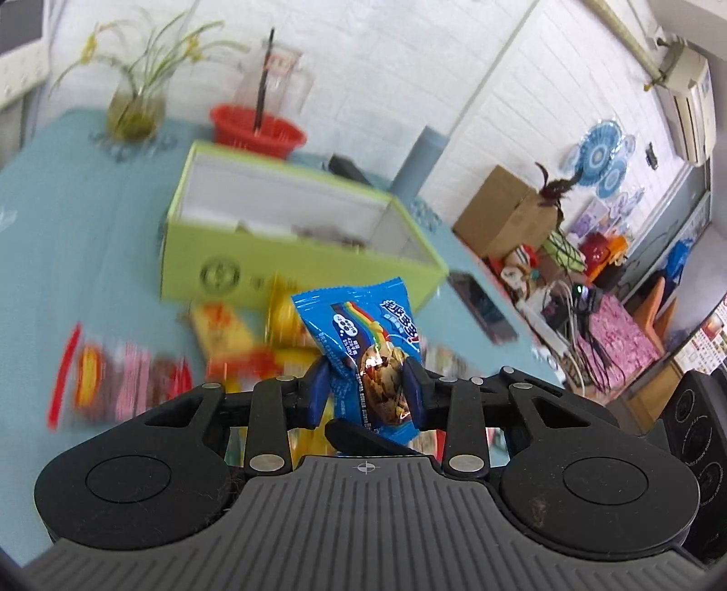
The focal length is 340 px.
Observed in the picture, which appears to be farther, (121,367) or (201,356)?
(201,356)

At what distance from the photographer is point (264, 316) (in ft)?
1.040

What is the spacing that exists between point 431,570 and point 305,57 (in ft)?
2.419

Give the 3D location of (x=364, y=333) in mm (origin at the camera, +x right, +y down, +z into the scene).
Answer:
(-3, 21, 147)

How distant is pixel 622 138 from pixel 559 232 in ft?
1.810

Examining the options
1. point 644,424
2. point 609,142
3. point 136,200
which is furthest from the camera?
point 644,424

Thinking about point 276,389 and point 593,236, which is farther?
point 593,236

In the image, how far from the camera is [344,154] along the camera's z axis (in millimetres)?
760

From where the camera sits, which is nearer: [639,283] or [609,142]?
[609,142]

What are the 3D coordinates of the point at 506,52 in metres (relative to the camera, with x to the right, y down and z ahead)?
(0.345, -0.591, 0.661)

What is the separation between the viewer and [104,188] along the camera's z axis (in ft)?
1.047

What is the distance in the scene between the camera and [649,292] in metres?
2.276

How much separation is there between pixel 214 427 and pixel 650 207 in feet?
7.951

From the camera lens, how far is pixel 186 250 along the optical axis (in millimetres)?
241

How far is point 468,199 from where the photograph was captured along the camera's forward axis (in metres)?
1.005

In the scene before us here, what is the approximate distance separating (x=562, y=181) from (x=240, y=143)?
0.892m

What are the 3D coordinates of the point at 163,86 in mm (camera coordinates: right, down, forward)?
(-346, -331, 415)

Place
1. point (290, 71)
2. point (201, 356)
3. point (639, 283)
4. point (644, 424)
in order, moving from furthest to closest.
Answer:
1. point (639, 283)
2. point (644, 424)
3. point (290, 71)
4. point (201, 356)

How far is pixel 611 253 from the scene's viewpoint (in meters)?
1.480

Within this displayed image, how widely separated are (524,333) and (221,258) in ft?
1.717

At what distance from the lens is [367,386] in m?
0.133

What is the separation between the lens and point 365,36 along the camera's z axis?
22.24 inches

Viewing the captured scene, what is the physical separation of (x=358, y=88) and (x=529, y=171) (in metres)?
0.662
